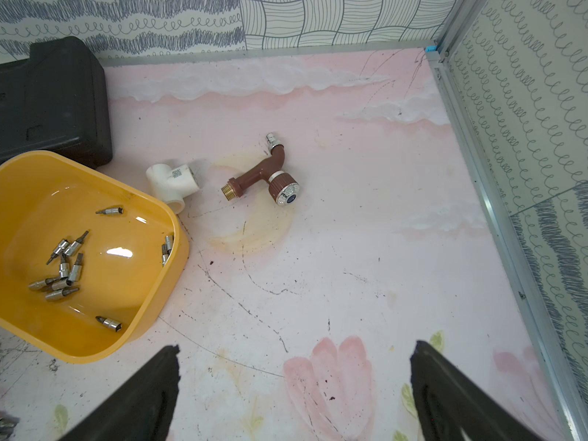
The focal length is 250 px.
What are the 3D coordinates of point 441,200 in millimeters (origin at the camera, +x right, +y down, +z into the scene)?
(217, -28, 365)

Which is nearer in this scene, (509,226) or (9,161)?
(9,161)

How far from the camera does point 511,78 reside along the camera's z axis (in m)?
0.383

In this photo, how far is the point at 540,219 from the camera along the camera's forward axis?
363 millimetres

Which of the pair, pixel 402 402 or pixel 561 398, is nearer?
pixel 402 402

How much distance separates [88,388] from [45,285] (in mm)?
128

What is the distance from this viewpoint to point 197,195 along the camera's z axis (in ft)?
1.163

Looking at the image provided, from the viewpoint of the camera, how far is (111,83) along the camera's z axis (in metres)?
0.412

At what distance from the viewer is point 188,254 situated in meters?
0.328

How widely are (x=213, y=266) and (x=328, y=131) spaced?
0.849ft

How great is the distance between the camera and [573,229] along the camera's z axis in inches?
12.74

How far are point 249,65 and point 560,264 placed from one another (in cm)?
55.3

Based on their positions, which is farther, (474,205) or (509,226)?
(509,226)

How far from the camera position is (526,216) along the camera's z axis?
0.382 metres

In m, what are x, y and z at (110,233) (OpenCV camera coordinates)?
(-0.247, 0.017, 0.330)

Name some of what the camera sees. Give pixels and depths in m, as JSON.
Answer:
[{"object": "box", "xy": [112, 283], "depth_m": 0.311}]

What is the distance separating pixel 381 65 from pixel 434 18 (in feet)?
0.464

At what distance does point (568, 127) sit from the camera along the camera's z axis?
31.5 centimetres
